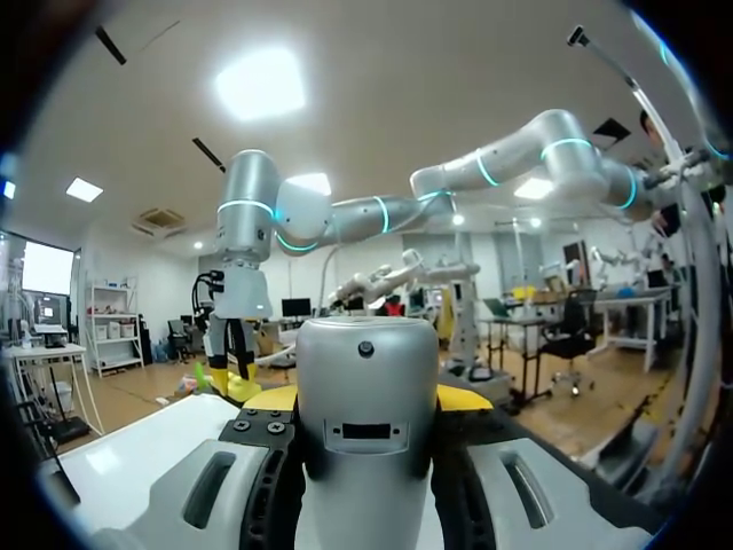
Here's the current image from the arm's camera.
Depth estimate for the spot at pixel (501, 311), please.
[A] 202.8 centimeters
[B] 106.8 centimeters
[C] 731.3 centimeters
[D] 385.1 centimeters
[A] 202.8 centimeters
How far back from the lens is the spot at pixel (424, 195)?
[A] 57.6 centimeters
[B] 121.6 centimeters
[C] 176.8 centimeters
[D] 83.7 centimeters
[A] 57.6 centimeters
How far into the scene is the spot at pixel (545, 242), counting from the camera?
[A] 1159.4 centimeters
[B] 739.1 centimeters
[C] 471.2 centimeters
[C] 471.2 centimeters
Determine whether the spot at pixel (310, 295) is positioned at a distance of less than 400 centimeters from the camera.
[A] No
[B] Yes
[A] No
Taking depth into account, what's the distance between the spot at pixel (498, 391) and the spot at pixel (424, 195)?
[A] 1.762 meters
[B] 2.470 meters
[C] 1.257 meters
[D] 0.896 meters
[A] 1.762 meters
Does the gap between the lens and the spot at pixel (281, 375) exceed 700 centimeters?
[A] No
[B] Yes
[A] No
